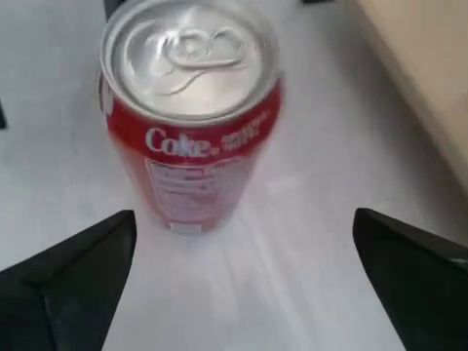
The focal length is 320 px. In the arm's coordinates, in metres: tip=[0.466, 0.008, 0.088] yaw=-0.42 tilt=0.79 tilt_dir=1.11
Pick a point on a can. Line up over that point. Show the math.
Can: at (190, 89)
Where the gripper would land: (225, 267)
Offset right in the picture ≈ -0.020 m
Offset up in the picture ≈ 0.035 m
Picture right, in the arm's axes = (cos(yaw), sin(yaw)) = (cos(-0.42), sin(-0.42)) = (0.913, -0.408)
Picture up, in the arm's axes = (-sin(yaw), cos(yaw)) = (0.408, 0.913)
Move = offset right · picture right + offset up · picture up = -0.020 · (0.913, -0.408) + 0.035 · (0.408, 0.913) = (-0.004, 0.040) m
Target = tip + move = (0.466, 0.008) + (-0.004, 0.040) = (0.462, 0.048) m
Distance to move = √((-0.004)² + 0.040²) = 0.040 m
Lined up to begin with (within 0.02 m)? 0.040 ≥ 0.02, so no
